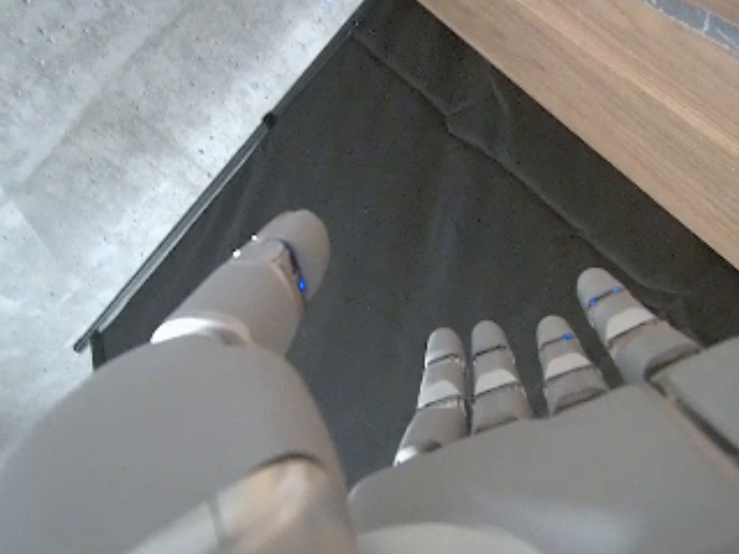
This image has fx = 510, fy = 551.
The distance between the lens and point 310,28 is 106.8 centimetres.
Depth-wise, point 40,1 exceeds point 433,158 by 12.5 centimetres.
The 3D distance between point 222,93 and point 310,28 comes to 21.1 centimetres.
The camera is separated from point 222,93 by 107.5 centimetres.
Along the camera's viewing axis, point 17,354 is 123.3 centimetres out.
